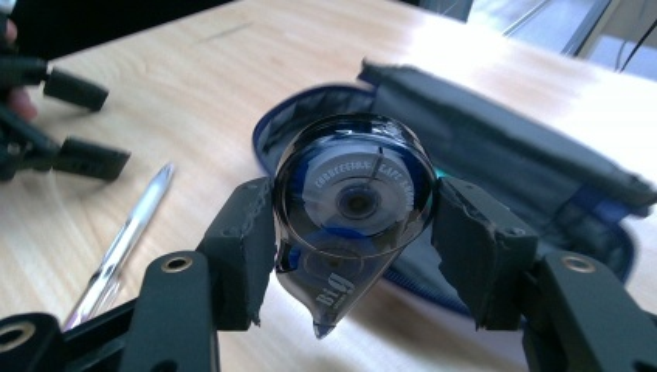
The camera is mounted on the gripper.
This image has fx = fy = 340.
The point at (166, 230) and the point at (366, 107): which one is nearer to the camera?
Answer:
The point at (166, 230)
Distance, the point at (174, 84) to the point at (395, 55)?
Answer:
~9.4 inches
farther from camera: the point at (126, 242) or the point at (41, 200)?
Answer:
The point at (41, 200)
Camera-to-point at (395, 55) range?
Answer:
~15.0 inches
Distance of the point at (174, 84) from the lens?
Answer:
~12.9 inches
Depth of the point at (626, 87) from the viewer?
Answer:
~13.7 inches
